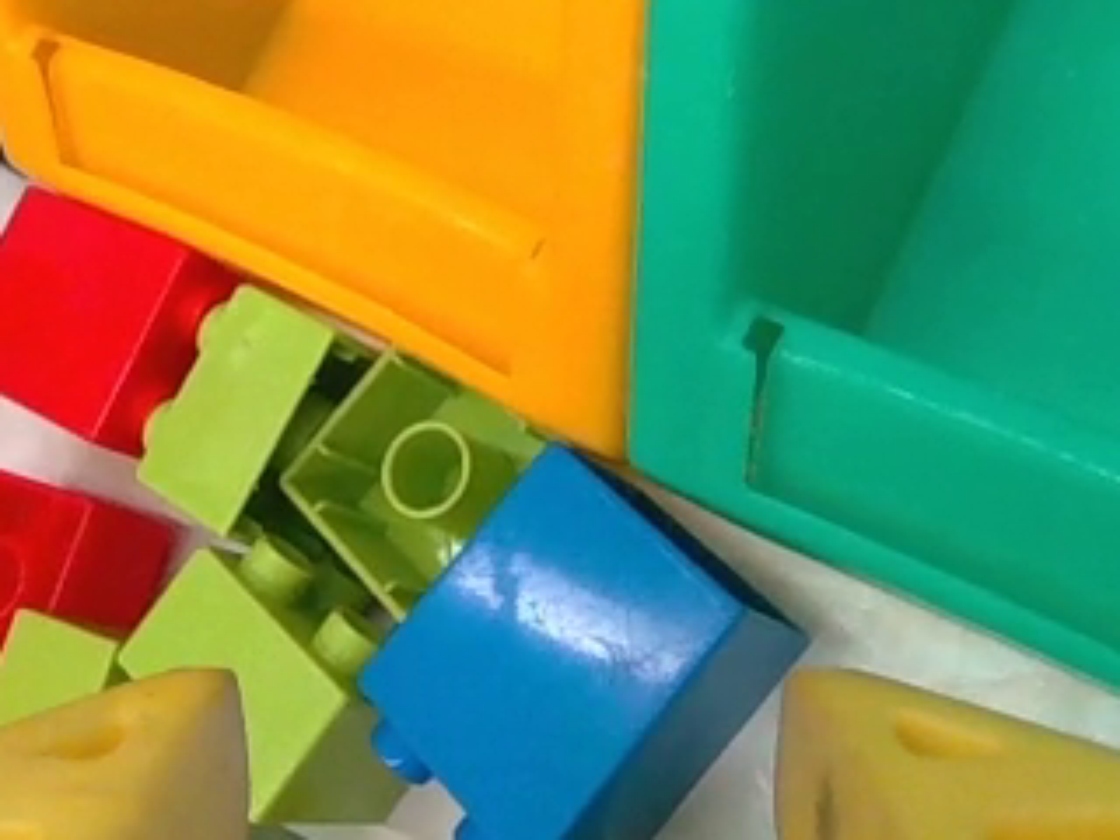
In the frame, which way do you look from the orange-yellow bin located at [299, 148] to find the glossy blue brick located at [558, 638]: down or up? Format: JSON
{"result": "down"}
Would the glossy blue brick located at [558, 638] be too wide for fingers opened to 6.9 cm? Format: JSON
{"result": false}
Is the green bin located at [1030, 449] to the left or right of the glossy blue brick located at [558, 638] in the image? Format: JSON
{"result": "right"}
For the green bin located at [1030, 449], the stationary target, which direction must the orange-yellow bin located at [299, 148] be moved horizontally in the image? Format: JSON
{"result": "right"}
Does the green bin located at [1030, 449] need to move down or up in the image so that it reaches the glossy blue brick located at [558, 638]? Format: JSON
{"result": "down"}
